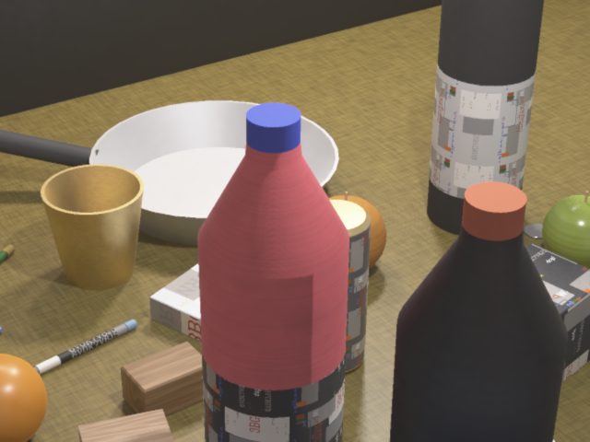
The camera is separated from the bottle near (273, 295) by 0.690m.
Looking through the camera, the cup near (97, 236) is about 1.047m away.
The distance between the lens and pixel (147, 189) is 1.231m.
